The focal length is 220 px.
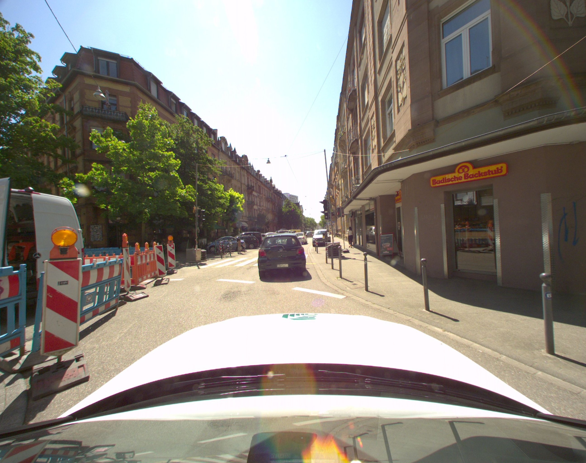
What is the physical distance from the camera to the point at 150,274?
26.5 ft

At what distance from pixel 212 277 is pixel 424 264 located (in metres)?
7.09

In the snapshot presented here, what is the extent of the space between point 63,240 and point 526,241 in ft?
34.7

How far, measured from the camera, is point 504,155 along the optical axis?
16.5 feet

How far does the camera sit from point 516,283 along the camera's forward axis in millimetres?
4955

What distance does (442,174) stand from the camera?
5901 millimetres

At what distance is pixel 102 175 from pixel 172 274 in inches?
325

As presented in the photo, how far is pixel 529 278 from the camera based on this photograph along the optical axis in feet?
16.1

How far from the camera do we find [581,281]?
4.76 meters

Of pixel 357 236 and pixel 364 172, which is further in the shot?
pixel 357 236

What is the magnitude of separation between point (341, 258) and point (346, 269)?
8.73 ft

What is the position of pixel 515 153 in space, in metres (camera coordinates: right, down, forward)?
(4.91, -1.70, 4.92)

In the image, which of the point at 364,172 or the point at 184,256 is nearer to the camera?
the point at 364,172

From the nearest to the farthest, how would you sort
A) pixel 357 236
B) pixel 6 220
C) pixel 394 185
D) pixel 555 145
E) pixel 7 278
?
1. pixel 7 278
2. pixel 6 220
3. pixel 555 145
4. pixel 394 185
5. pixel 357 236

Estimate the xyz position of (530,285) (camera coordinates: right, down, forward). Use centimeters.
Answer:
(519, 121, 488)

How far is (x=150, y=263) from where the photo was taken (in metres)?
8.12

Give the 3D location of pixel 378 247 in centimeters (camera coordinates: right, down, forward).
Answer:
(374, 77, 1011)

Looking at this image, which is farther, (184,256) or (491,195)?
(184,256)

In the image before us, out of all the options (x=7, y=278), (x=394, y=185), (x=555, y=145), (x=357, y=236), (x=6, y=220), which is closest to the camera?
(x=7, y=278)

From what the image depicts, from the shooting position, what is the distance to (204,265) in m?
12.1

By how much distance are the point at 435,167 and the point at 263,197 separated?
221ft

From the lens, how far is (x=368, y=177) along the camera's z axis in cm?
688

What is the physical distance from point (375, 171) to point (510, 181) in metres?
2.97
